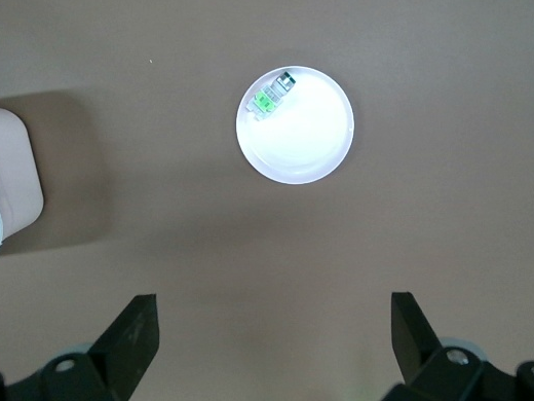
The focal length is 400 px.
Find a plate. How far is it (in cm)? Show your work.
Pixel: (295, 146)
Endpoints: (236, 124), (353, 124)
Size in the image = 353 − 236 = 117 px
Actual size ≈ 18.5 cm
Distance from the camera = focal length × actual size / size in the image = 400 × 18.5 / 117 = 63.2 cm
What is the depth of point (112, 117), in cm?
64.2
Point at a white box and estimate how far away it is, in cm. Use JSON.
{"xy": [5, 185], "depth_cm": 55.3}
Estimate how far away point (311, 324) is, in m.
0.685
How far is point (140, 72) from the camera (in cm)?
63.2
